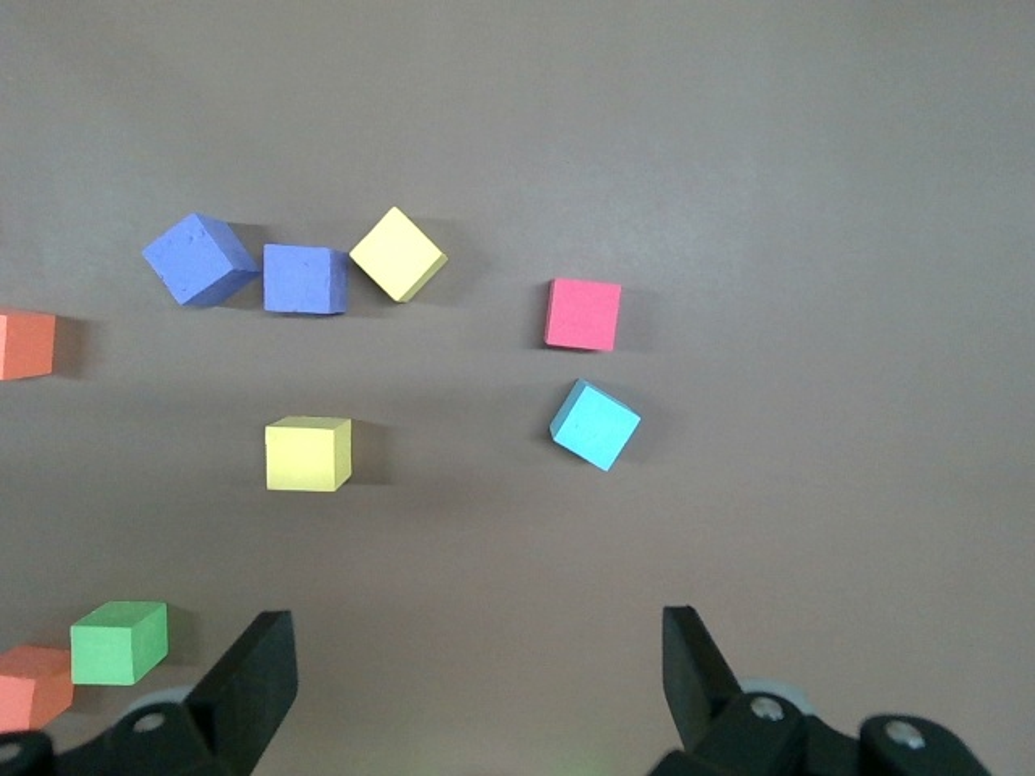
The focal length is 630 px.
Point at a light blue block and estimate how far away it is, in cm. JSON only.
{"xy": [591, 424], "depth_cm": 56.5}
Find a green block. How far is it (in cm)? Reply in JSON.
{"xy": [120, 639], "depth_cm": 59.5}
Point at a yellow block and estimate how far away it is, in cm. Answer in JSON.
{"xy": [397, 254], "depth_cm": 54.3}
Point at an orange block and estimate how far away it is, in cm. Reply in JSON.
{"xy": [34, 671], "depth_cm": 62.8}
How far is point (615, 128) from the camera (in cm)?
59.1
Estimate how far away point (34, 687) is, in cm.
60.9
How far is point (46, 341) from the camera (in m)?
0.60
